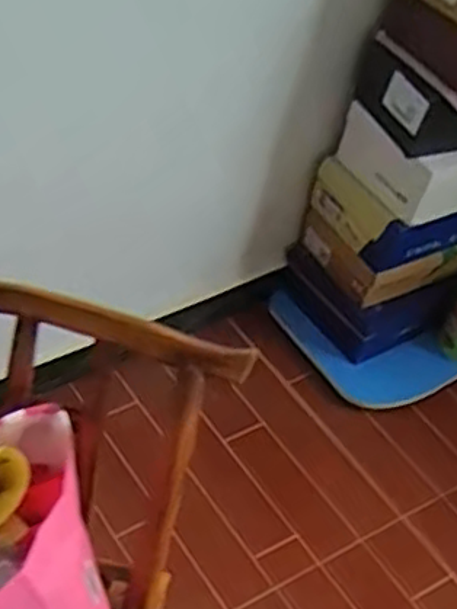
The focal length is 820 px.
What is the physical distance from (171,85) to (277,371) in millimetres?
721

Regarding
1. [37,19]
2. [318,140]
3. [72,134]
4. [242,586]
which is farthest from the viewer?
[318,140]

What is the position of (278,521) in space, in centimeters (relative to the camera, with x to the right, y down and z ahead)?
(9.5, 40.4, 151.6)

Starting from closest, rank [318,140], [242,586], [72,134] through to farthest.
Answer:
[72,134], [242,586], [318,140]

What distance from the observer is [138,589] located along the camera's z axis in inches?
39.14

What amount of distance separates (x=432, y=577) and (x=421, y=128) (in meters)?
0.773

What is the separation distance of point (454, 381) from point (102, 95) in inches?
41.17

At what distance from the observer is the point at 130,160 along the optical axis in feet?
4.176

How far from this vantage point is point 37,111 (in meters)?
1.088

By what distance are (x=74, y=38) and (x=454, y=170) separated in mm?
758

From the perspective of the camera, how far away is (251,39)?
1.266m

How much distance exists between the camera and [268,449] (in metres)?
1.631

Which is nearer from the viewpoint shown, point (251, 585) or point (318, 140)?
point (251, 585)

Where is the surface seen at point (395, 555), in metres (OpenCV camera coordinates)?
(0.306, 0.461, 1.501)

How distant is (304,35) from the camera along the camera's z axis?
4.499ft

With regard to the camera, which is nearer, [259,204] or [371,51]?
[371,51]

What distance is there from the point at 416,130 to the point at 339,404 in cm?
56.4

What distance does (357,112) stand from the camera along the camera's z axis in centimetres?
159.0

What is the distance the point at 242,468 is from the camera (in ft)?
5.190

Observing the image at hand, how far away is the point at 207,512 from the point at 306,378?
0.419 m

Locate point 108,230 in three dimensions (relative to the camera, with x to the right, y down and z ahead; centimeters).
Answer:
(-20.2, -12.1, 140.1)

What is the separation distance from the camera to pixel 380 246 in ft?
5.322
